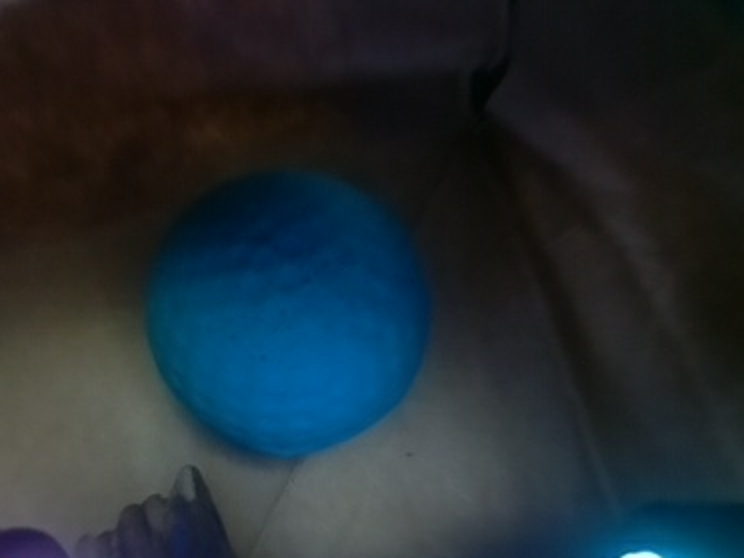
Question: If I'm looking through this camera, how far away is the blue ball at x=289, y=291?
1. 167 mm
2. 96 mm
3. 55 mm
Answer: 2

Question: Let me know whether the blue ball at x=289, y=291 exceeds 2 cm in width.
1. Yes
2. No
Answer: 1

